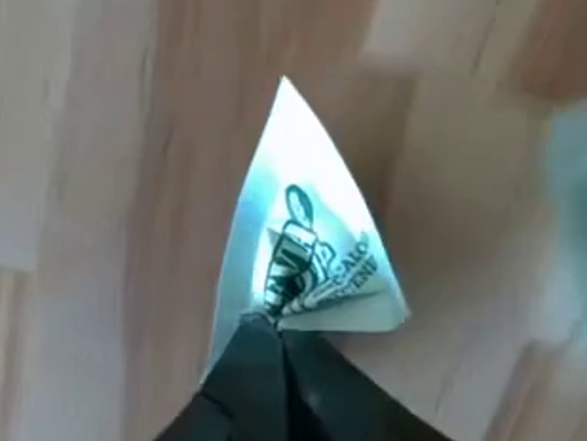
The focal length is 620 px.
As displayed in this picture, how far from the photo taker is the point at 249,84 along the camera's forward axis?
9.8 cm

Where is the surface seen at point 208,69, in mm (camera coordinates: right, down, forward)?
(-14, -24, 97)

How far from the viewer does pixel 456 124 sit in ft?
0.339

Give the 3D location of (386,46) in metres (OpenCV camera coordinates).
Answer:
(0.014, -0.027, 0.099)

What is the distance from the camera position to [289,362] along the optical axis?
87 mm

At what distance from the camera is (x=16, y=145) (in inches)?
3.79

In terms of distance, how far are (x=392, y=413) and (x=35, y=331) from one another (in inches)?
2.62

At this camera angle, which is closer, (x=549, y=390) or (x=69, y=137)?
(x=69, y=137)

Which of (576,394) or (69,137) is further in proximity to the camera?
(576,394)

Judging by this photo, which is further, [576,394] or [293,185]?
[576,394]

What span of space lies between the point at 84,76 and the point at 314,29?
0.120ft

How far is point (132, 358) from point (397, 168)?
0.057 meters

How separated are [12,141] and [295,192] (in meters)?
0.047

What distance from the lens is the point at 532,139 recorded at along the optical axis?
0.106 meters

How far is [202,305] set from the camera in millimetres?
108

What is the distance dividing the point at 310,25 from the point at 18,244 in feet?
0.197

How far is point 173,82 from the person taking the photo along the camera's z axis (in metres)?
0.097

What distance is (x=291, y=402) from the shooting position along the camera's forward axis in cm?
8.1

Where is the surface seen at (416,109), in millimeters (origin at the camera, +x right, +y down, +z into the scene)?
(19, -18, 102)

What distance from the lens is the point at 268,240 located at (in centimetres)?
10.2

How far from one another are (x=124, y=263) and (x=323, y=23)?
0.167 feet
